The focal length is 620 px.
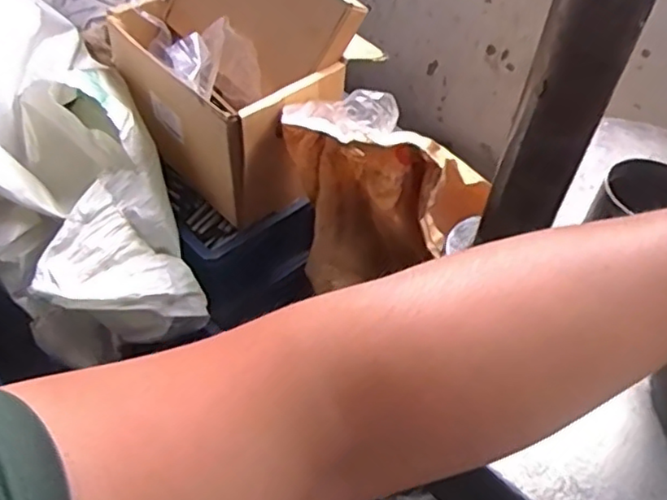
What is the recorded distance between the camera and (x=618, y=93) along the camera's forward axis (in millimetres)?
1042

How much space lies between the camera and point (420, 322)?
244 mm

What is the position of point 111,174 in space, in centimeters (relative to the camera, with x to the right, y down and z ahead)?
(-28.9, -9.9, 79.5)

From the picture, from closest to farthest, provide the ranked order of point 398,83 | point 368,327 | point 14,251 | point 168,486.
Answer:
1. point 168,486
2. point 368,327
3. point 14,251
4. point 398,83

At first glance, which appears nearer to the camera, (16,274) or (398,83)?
(16,274)

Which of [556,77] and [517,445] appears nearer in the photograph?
[517,445]

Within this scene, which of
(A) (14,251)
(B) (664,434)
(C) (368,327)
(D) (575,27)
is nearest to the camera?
(C) (368,327)

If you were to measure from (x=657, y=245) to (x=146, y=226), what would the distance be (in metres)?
0.654

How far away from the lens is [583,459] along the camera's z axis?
20.72 inches

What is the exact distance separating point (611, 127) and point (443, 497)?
1.636 feet

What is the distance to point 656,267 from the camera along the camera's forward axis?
0.278 m

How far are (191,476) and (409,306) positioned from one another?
10.1cm

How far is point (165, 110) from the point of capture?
2.650ft

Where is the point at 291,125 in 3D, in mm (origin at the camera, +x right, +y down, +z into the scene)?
(-50, -148, 732)

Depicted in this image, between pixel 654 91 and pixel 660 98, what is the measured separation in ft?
0.051

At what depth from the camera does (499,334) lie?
0.247m

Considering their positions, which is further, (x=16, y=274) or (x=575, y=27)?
(x=16, y=274)

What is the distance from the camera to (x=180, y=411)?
220 millimetres

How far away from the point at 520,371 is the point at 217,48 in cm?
66.6

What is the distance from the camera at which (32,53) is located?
894 millimetres

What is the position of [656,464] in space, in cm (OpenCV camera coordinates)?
(26.3, 17.4, 53.0)

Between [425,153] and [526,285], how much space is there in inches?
18.50

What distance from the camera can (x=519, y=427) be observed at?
0.897 ft
